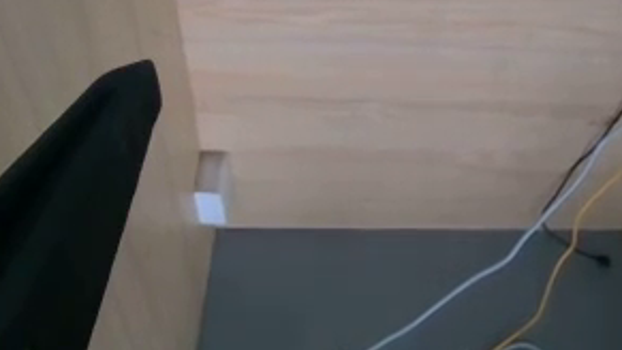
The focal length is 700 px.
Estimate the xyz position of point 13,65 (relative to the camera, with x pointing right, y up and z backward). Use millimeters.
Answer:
(-162, 61, -410)

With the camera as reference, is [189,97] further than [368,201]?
No

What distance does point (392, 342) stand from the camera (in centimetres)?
114.8

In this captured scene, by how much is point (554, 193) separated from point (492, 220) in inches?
4.81

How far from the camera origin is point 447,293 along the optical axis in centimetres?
119.1

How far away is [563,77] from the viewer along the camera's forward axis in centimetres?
97.2

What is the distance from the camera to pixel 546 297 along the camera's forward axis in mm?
1176

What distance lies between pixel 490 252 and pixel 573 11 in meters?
0.49

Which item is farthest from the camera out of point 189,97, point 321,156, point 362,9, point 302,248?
point 302,248

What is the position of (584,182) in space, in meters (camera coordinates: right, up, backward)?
(0.454, -0.014, -1.142)

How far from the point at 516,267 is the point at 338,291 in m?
0.30

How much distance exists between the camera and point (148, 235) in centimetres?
81.5

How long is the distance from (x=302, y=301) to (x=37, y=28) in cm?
81.9

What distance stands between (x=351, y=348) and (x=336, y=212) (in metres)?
0.22

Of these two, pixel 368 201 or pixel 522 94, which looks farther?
pixel 368 201

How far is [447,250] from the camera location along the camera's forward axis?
48.68 inches

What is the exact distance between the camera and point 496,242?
1.24 m

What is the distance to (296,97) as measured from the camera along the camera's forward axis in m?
1.01

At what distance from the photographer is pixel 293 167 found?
1.13 m

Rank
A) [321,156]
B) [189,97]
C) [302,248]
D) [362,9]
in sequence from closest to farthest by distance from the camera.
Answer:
[362,9] < [189,97] < [321,156] < [302,248]

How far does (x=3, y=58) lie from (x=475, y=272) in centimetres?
95.5

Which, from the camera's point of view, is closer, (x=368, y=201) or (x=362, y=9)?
(x=362, y=9)

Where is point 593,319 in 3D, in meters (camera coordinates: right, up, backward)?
(0.467, -0.238, -1.154)
